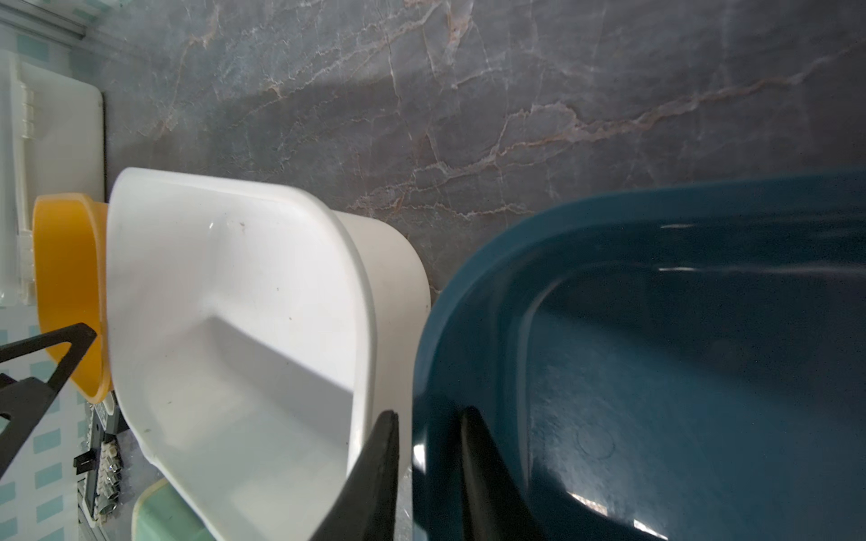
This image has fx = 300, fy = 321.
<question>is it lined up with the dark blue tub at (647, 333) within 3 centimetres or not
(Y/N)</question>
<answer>N</answer>
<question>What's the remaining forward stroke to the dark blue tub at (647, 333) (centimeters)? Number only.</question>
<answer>2.3</answer>
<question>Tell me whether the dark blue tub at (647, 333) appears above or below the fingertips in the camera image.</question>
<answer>above</answer>
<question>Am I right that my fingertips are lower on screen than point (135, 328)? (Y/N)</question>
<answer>Y</answer>
